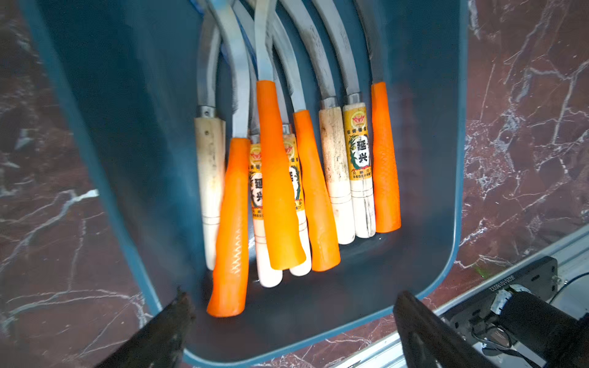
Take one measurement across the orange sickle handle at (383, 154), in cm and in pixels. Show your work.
Actual span ≈ 14.6 cm
Opposite edges: (379, 82), (389, 231)
Span in pixels = √((389 − 379)² + (231 − 82)²) = 149 px
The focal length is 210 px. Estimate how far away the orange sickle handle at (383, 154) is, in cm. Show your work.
Depth = focal length × actual span / span in pixels = 210 × 14.6 / 149 = 20.6 cm
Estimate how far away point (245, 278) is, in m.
0.187
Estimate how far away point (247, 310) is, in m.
0.195
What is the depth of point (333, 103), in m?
0.187
